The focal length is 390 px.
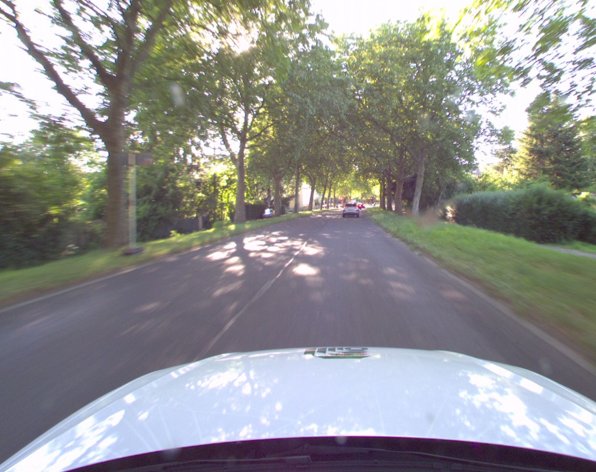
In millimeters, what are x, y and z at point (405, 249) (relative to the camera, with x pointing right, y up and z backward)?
(3487, -415, -12282)

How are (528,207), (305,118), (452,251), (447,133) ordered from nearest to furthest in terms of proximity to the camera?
(452,251)
(528,207)
(305,118)
(447,133)

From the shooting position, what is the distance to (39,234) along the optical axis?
1786 cm

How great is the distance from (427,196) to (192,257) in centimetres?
4578

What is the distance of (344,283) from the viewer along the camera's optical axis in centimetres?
738

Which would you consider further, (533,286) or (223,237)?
(223,237)

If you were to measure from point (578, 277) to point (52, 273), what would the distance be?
999 cm

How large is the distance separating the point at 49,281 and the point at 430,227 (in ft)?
50.3

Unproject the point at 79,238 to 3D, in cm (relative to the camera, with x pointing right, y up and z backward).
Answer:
(-1145, 0, -2192)

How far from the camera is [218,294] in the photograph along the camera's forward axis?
681 centimetres

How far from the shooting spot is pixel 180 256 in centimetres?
1193

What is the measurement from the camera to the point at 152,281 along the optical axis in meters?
8.06

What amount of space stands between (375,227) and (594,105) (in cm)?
1372

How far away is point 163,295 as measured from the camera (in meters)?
6.88

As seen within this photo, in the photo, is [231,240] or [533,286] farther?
[231,240]

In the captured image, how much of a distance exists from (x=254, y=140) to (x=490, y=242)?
20.9m

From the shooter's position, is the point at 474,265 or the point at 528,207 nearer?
the point at 474,265

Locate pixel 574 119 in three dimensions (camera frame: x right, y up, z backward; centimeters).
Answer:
(947, 389, -1222)

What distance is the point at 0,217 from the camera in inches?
590

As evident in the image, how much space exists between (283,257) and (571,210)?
17.3m

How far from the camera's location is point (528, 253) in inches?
357

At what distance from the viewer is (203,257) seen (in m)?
11.6

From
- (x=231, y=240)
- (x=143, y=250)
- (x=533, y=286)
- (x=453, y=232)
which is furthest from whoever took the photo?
(x=231, y=240)
